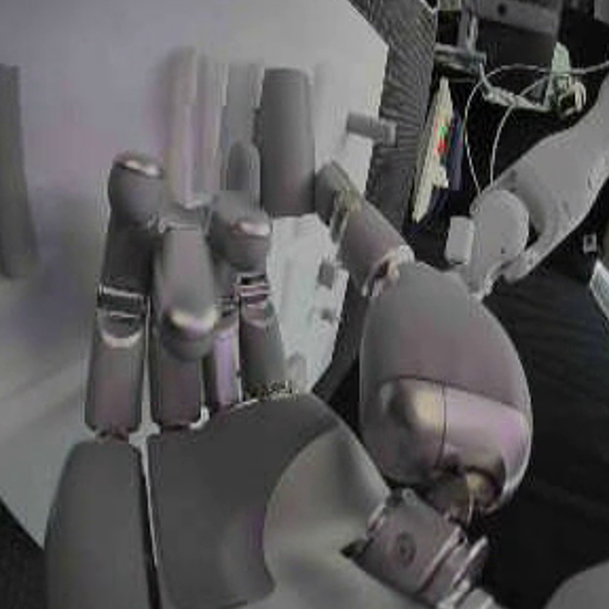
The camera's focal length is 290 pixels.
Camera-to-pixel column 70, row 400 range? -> 10.3 cm
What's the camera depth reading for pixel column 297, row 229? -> 21.8 cm
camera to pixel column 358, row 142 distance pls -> 26.3 cm
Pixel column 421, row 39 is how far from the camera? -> 37.2 cm
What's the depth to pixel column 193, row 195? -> 11.4 cm
